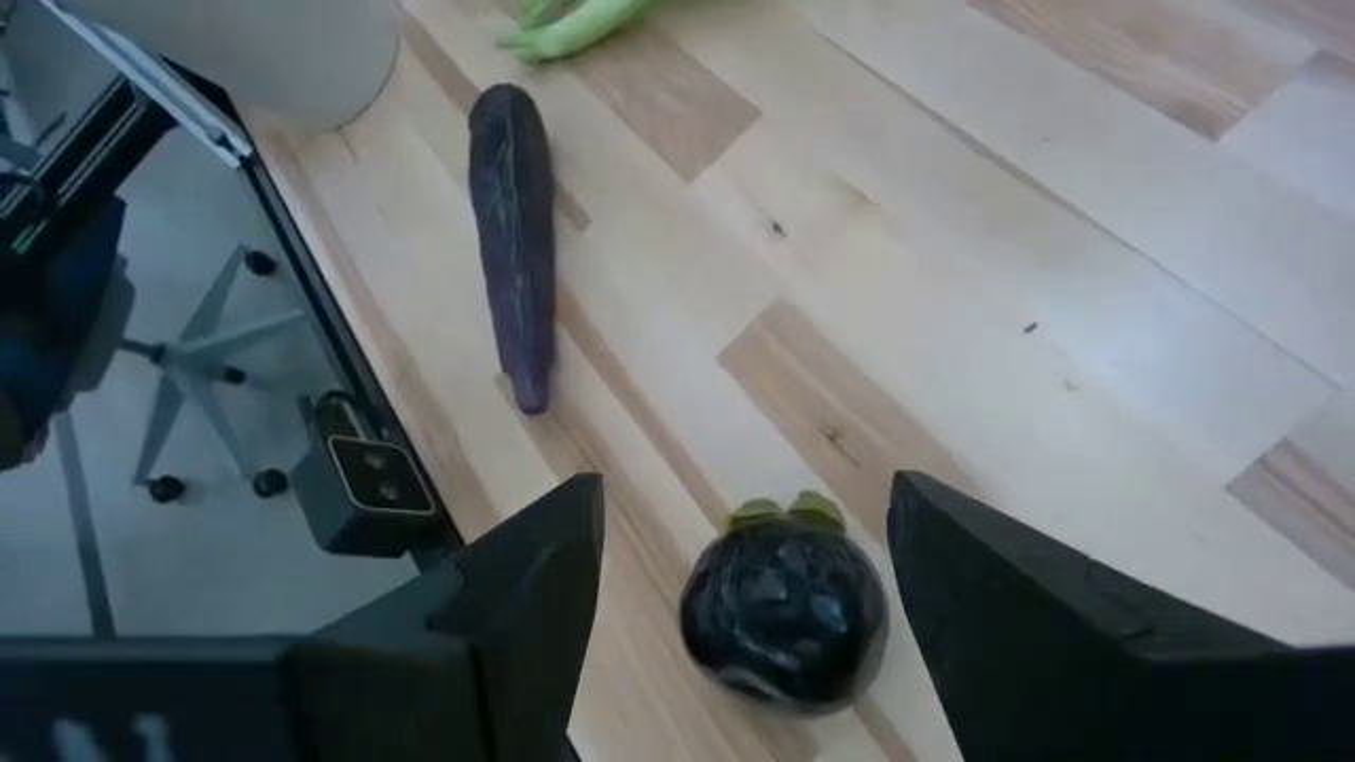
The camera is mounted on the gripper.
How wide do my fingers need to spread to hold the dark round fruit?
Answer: 6.2 cm wide.
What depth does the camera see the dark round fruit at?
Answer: Approximately 20.1 cm.
